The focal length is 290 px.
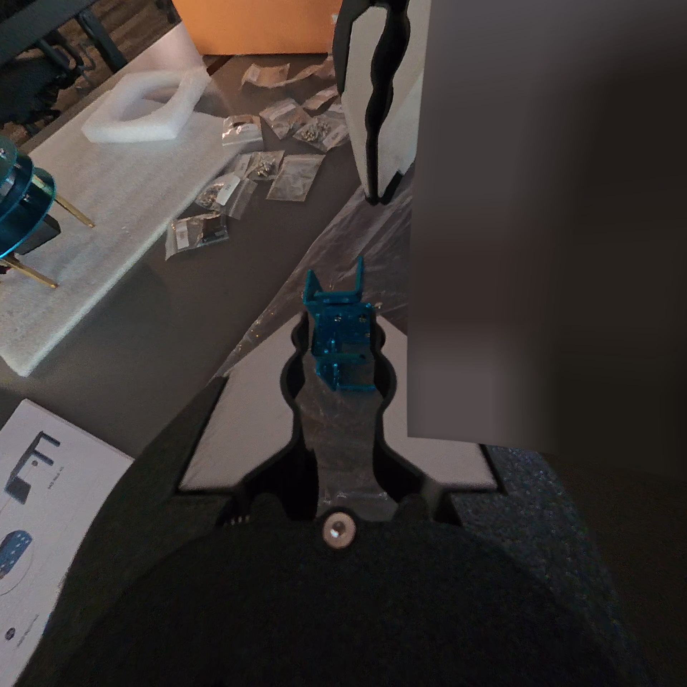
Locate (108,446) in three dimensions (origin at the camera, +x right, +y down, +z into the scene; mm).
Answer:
(-160, 70, 196)

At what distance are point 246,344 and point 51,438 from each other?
0.503 feet

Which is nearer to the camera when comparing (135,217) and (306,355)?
(306,355)

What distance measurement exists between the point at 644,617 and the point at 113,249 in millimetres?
423

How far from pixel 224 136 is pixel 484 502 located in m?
0.37

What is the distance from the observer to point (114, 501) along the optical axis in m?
0.06

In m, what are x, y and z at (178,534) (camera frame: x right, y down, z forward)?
(-0.031, 0.036, 0.054)

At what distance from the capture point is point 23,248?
26.0cm

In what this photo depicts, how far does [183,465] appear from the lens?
6.6 centimetres

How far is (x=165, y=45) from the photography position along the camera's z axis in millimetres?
434

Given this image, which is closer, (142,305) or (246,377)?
(246,377)

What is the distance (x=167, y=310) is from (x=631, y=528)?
316 millimetres

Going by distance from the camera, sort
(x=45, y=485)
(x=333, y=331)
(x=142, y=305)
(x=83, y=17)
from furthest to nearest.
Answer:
(x=83, y=17) → (x=142, y=305) → (x=45, y=485) → (x=333, y=331)

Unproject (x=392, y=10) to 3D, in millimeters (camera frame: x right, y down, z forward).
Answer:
(26, -177, 153)

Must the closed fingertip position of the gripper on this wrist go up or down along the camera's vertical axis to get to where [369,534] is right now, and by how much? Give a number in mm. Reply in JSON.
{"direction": "down", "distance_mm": 48}

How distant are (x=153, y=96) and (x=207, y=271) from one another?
32.0 centimetres

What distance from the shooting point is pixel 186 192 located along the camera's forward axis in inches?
11.10

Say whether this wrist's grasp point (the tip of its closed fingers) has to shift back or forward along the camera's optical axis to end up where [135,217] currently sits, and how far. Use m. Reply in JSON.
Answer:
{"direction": "forward", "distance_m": 0.127}

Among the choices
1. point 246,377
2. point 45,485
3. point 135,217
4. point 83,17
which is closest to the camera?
point 246,377

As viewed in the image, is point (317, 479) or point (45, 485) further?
point (45, 485)

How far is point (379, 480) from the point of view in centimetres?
8.1

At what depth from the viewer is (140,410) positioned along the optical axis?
0.20m

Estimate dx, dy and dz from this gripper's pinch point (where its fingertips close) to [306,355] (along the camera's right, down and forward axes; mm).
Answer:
(-26, 23, 45)

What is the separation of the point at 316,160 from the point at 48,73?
197.1 cm

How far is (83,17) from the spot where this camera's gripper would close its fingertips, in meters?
1.55

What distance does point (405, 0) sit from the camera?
0.15 m

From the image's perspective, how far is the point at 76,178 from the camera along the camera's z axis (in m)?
0.32
